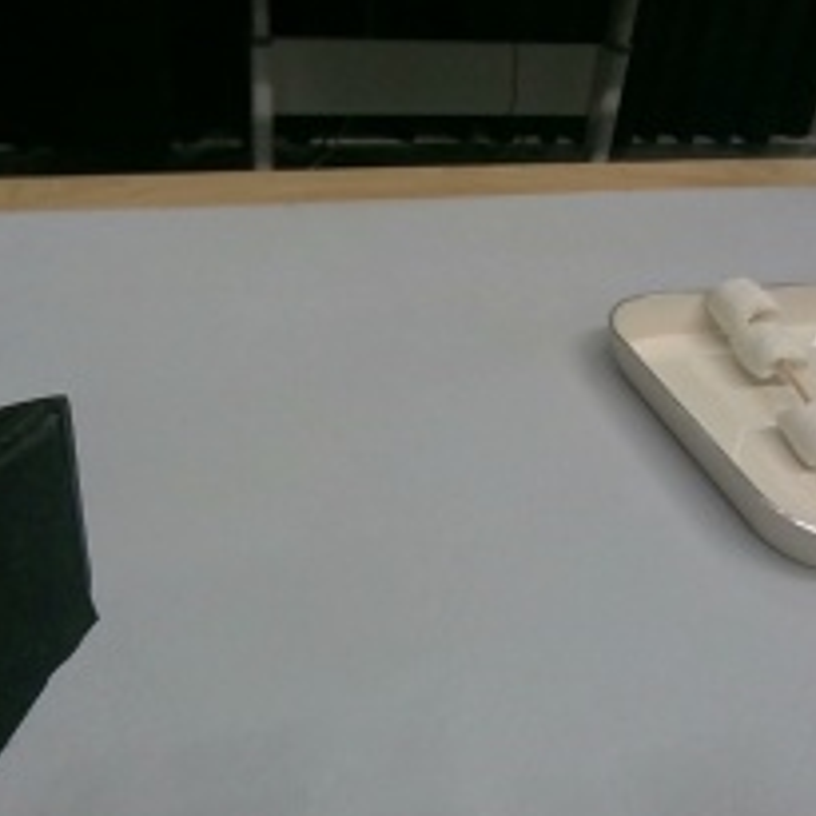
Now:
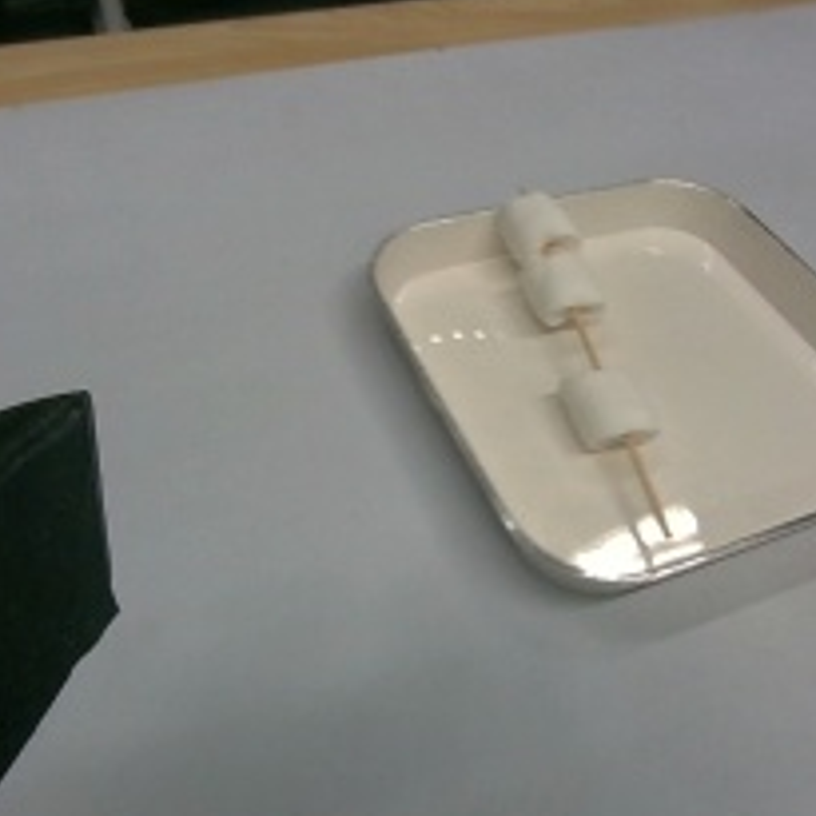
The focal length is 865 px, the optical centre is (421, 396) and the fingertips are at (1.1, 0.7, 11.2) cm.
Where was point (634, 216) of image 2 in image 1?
out of view
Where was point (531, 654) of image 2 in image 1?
[781, 611]
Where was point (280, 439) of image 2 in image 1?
[543, 439]
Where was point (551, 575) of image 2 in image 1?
[793, 552]
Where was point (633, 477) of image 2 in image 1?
out of view
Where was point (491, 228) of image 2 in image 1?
[701, 309]
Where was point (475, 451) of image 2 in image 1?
[723, 449]
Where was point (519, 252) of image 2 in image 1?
[728, 324]
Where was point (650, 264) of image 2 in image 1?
out of view
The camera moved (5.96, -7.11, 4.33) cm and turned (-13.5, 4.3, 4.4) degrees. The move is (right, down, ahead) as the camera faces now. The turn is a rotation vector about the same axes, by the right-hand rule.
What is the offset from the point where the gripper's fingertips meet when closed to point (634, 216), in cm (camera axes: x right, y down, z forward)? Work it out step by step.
Same point in image 1: out of view, so can't triangulate
Estimated depth ~ 33.2 cm
Right of the camera = (x - centre x) * depth / focal length = (634 - 421) * 33.2 / 865 = 8.2 cm
Down from the camera = (y - centre y) * depth / focal length = (216 - 396) * 33.2 / 865 = -6.9 cm
Offset = (right, down, depth) - fingertips = (8.2, -6.9, 33.2) - (1.1, 0.7, 11.2) = (7.1, -7.6, 22.0) cm
Between the fingers? no
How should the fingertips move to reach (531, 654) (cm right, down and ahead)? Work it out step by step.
Same point in image 1: (781, 611)
Lens distortion: small
Without the rotation = (781, 611) rotated by (13.5, -4.3, -4.4) degrees = (706, 376)
Parallax in y = 376 - 654 = -278 px
Pixels from centre = 376 - 396 = -20 px
Depth = (focal length * move down - pixels from centre * move ahead) / parallax = (865 * (-7.11) - (-20) * 4.33) / (-278) = (-6150.15 - (-86.6)) / (-278) = -6063.55 / (-278) = 21.8 cm
Right of the camera = (x - centre x) * depth / focal length = (531 - 421) * 21.8 / 865 = 2.8 cm
Down from the camera = (y - centre y) * depth / focal length = (654 - 396) * 21.8 / 865 = 6.5 cm
Offset = (right, down, depth) - fingertips = (2.8, 6.5, 21.8) - (1.1, 0.7, 11.2) = (1.7, 5.8, 10.6) cm
Between the fingers? no
